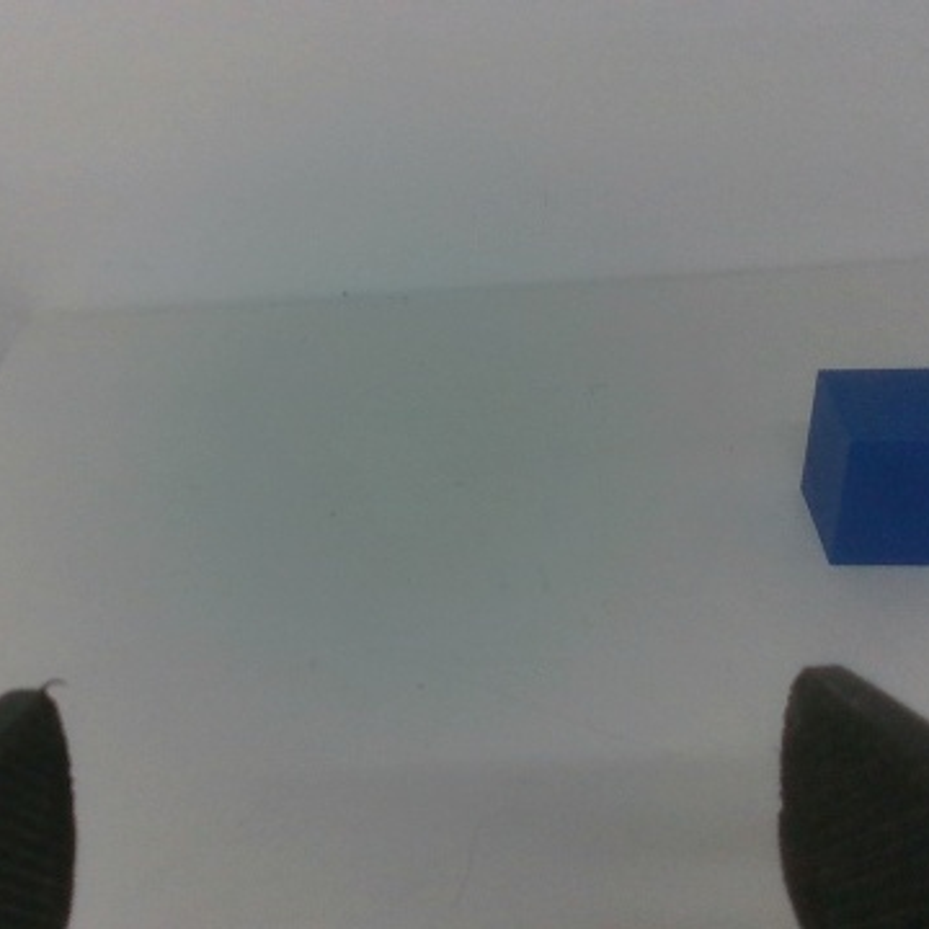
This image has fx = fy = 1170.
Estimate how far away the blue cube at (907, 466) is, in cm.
41.2
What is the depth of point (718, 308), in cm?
59.1
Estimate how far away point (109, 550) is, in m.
0.45
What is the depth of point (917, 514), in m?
0.40
